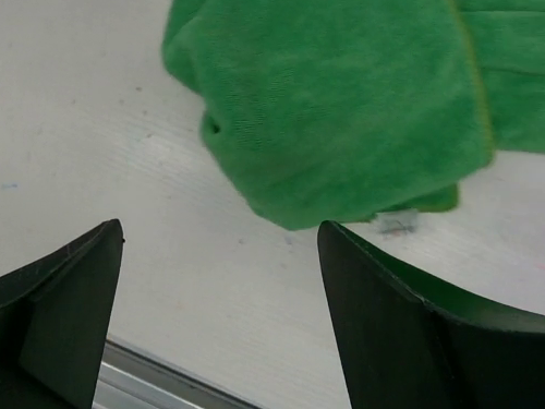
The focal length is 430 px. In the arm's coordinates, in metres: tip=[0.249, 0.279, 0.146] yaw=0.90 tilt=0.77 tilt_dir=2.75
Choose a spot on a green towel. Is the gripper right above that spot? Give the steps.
Green towel: at (317, 34)
Where the gripper would land: (264, 189)
Error right in the image ≈ 0.025 m
Error up in the image ≈ 0.085 m
Image right, in the arm's axes = (cos(yaw), sin(yaw)) = (cos(0.90), sin(0.90)) = (0.622, 0.783)
Image up, in the arm's axes = (-sin(yaw), cos(yaw)) = (-0.783, 0.622)
Move = error right * image right + error up * image up = 0.025 * (0.622, 0.783) + 0.085 * (-0.783, 0.622) = (-0.051, 0.072) m
New position = tip + move = (0.249, 0.279) + (-0.051, 0.072) = (0.198, 0.351) m
Distance to move = sqrt((-0.051)^2 + 0.072^2) = 0.088 m
Lined up (within 0.02 m)? 0.088 >= 0.02, so no
